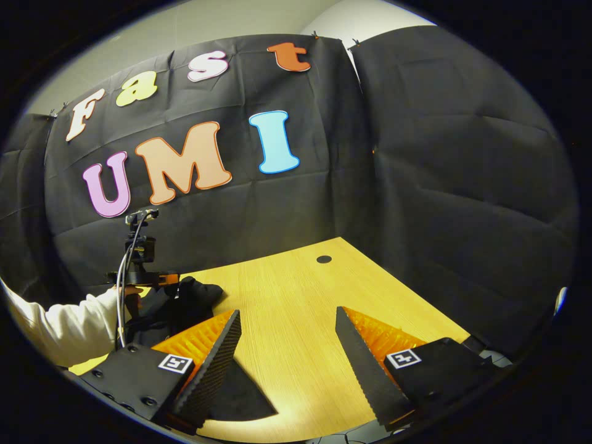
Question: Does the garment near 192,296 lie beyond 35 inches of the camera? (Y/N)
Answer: N.

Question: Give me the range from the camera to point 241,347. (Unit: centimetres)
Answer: 34.3 centimetres.

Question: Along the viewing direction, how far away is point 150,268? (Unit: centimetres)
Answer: 71.7 centimetres.

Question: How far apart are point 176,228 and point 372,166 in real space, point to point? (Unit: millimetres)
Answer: 964 millimetres.

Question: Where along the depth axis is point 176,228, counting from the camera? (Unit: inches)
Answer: 28.6 inches.

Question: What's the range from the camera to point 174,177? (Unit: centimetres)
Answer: 68.6 centimetres.

